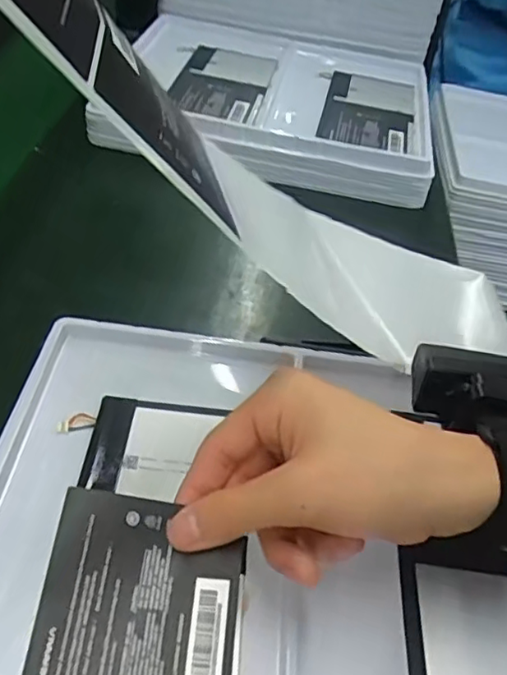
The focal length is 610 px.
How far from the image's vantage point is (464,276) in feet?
1.320

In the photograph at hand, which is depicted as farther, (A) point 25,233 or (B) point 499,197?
(B) point 499,197

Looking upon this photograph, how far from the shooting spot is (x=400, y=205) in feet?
1.841

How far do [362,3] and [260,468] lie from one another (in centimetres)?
58.5

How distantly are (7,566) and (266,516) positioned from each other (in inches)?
5.31

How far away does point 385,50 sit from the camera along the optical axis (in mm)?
693

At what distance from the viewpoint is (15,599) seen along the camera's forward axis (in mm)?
288

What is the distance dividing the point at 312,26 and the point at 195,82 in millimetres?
187

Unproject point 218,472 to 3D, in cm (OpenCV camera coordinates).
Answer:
(-1.6, 6.2, 27.9)

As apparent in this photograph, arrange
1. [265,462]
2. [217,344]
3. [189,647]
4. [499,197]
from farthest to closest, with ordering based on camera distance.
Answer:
[499,197] > [217,344] > [265,462] > [189,647]

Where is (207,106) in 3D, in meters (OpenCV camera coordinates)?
(-0.044, -0.220, 0.567)

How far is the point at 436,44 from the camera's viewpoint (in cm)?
112.2

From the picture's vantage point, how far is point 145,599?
258 mm

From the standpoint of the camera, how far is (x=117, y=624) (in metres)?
0.252

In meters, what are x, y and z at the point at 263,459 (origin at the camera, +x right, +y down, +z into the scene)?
(0.005, 0.058, 0.290)

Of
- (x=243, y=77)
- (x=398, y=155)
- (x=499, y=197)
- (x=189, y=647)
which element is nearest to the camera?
(x=189, y=647)

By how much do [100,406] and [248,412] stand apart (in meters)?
0.121

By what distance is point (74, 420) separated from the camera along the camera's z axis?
13.93 inches

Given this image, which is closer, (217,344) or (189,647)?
(189,647)

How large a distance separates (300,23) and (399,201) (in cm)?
28.6

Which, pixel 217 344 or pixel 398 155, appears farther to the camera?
pixel 398 155

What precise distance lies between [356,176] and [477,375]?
0.995 feet

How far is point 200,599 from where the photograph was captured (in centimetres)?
25.9
